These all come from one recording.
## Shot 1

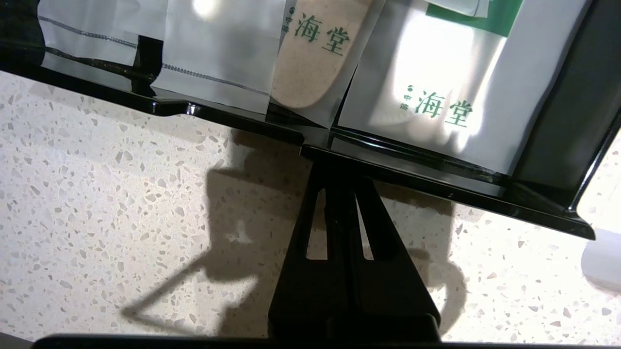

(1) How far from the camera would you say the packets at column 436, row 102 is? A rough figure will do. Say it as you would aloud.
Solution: thirteen centimetres
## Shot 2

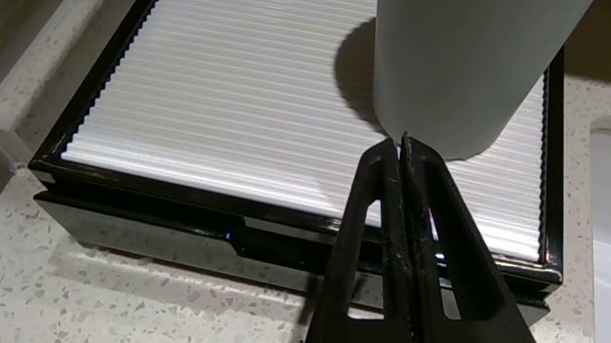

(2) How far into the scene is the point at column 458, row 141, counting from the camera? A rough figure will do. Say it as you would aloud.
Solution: twenty centimetres
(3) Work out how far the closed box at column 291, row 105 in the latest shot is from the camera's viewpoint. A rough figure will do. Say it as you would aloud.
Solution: twenty-three centimetres
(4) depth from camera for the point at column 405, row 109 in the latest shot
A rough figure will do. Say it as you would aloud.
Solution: twenty centimetres
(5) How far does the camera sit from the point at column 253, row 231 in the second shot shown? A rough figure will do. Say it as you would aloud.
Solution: twenty-one centimetres
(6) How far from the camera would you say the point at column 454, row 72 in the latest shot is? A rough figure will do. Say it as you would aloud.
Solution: seventeen centimetres
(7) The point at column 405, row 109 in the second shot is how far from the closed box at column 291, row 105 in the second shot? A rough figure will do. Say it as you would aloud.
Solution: five centimetres
